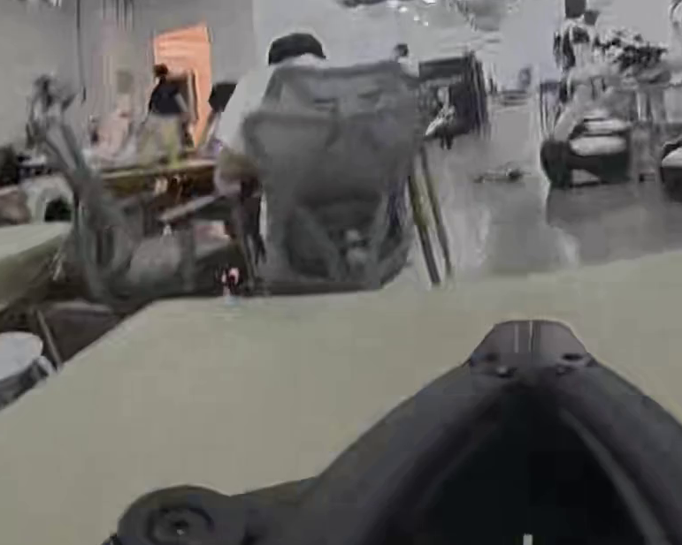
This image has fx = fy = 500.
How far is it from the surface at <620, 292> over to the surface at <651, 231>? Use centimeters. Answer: Looks like 180.5 centimeters.
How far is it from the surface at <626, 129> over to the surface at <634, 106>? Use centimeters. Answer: Looks like 20.6 centimeters.
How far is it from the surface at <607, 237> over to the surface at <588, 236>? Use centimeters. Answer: Looks like 12.0 centimeters.
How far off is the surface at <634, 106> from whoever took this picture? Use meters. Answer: That's 3.371 meters.
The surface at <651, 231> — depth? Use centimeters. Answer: Estimated at 229.2 centimeters.
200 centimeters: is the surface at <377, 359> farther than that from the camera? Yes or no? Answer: No.
